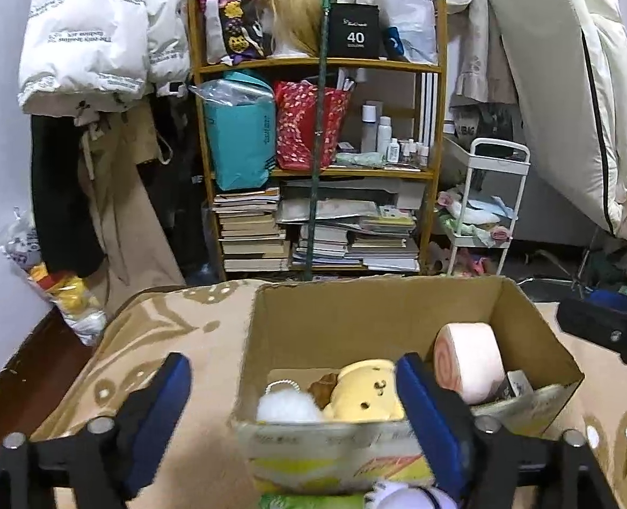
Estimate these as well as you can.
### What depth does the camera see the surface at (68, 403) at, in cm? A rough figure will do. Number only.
29

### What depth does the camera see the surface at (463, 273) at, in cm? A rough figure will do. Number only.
107

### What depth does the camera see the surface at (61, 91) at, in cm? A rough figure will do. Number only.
41

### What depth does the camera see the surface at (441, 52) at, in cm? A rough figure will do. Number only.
75

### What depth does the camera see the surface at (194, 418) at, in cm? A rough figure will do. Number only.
28

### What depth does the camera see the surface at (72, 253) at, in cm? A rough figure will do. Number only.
73

